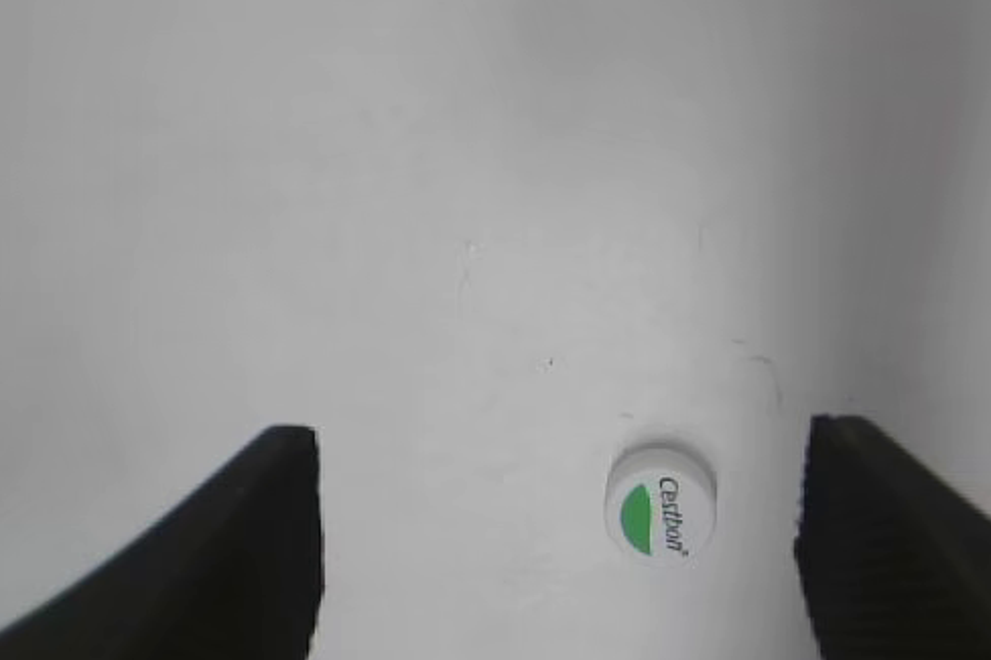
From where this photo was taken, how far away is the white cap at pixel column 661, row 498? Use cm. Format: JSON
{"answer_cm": 28.0}
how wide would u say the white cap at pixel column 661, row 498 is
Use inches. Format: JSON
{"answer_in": 1.2}
